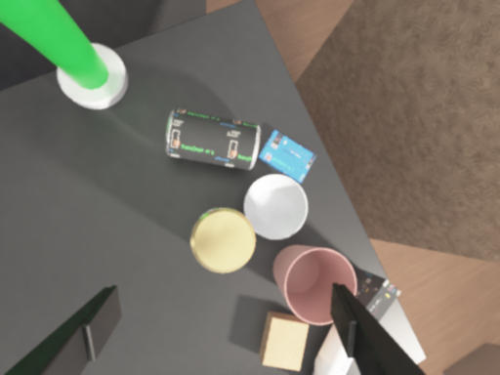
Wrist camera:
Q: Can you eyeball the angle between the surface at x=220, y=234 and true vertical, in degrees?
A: 90
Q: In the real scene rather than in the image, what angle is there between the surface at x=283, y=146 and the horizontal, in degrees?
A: 0
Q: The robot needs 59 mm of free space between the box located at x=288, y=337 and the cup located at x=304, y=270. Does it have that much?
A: no
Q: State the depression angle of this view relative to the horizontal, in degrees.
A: 81
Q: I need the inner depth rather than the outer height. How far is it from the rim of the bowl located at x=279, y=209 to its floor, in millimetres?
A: 30
